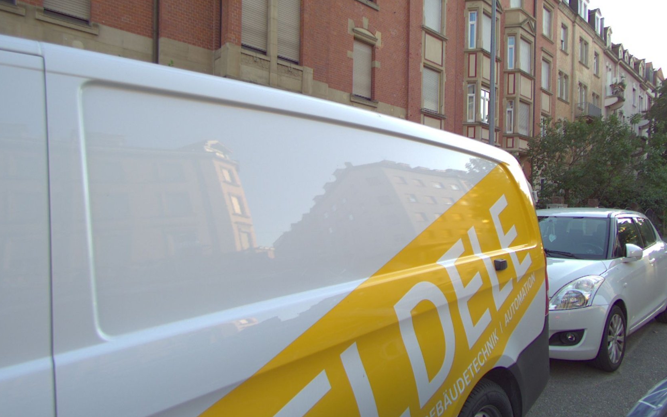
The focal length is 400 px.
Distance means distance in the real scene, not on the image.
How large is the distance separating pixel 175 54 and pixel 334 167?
607 millimetres

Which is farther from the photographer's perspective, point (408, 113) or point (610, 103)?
point (610, 103)

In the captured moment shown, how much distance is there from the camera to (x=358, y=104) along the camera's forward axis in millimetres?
1623

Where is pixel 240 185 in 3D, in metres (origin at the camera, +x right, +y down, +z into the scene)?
(-0.27, -0.06, 1.14)

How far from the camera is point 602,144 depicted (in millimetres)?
15254

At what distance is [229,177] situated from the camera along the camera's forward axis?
45.4 inches

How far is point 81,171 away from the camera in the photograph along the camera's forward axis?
1067 millimetres

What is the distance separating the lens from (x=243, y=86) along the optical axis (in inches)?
54.3

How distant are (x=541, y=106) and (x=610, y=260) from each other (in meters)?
25.0

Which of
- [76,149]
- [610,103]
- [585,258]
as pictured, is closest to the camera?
[76,149]

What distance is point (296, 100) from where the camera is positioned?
1.60 meters

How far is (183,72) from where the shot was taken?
1180mm

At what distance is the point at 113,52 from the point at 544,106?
29355 mm

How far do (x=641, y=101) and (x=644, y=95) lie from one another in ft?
9.59

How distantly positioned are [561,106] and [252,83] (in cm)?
3220

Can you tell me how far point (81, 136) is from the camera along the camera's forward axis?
39.7 inches

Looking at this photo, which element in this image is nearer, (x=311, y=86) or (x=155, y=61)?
(x=155, y=61)

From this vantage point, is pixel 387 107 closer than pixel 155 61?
No

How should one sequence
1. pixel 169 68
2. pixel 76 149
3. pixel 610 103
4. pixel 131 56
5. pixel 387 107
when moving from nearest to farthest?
pixel 131 56 < pixel 76 149 < pixel 169 68 < pixel 387 107 < pixel 610 103

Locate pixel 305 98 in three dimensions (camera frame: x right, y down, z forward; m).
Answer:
(-0.10, -0.37, 1.37)

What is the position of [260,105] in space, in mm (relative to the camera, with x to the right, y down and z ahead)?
(-235, -320, 1284)

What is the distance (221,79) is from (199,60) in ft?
0.66

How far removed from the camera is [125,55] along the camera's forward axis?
103cm
